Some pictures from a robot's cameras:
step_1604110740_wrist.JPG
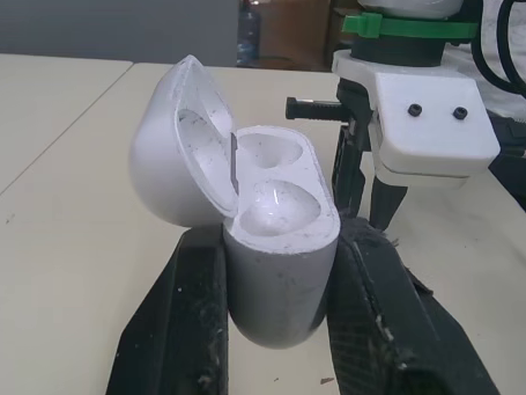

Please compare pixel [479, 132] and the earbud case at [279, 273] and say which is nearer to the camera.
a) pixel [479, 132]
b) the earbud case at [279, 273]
b

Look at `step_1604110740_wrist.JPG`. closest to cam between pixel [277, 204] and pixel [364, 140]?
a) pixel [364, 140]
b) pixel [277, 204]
b

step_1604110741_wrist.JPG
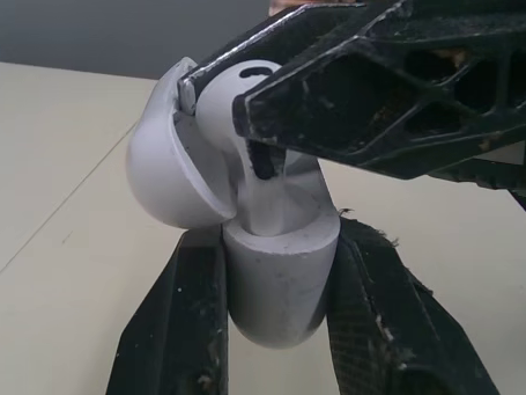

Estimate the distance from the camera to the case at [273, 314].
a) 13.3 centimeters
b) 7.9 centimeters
b

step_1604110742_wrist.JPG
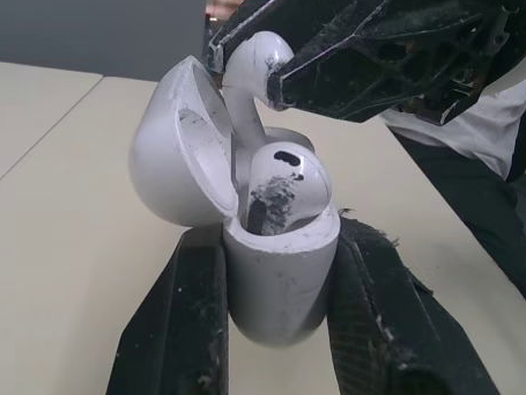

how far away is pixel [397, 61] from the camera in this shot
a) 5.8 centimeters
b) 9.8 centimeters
b

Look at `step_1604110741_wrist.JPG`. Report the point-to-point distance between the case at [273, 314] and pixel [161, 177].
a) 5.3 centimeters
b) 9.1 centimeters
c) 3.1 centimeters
c

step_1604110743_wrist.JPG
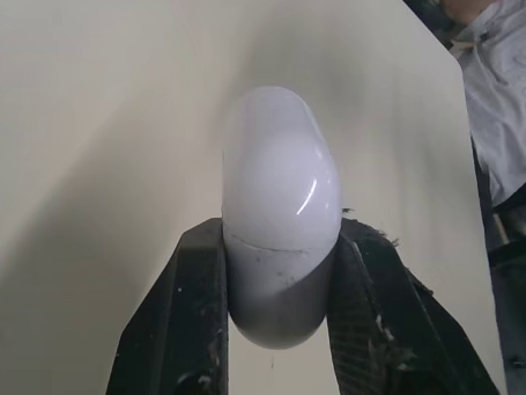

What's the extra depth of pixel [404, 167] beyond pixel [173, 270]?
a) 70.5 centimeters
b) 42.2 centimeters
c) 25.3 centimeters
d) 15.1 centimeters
c

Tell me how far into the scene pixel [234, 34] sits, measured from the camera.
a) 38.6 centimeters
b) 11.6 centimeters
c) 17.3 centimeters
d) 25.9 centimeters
d

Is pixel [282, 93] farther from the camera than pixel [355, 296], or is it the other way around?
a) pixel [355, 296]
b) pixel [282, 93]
b

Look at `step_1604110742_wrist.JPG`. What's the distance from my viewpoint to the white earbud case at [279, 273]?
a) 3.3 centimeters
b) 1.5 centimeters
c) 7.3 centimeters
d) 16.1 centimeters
c

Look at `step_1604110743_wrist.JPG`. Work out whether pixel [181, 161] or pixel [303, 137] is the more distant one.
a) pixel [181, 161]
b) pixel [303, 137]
a

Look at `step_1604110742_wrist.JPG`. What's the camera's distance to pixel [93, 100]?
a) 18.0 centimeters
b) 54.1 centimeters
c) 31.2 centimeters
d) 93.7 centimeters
b

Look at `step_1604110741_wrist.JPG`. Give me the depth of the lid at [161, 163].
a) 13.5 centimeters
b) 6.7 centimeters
b

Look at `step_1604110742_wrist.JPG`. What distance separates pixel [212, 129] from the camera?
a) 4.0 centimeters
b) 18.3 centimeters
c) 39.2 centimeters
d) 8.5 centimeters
d

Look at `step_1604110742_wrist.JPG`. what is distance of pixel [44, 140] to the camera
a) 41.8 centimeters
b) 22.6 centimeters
a

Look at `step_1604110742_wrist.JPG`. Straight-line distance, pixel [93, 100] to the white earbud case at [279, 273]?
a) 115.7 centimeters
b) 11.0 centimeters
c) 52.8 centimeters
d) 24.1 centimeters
c

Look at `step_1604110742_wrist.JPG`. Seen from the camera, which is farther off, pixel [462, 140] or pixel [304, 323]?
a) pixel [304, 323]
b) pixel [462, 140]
b

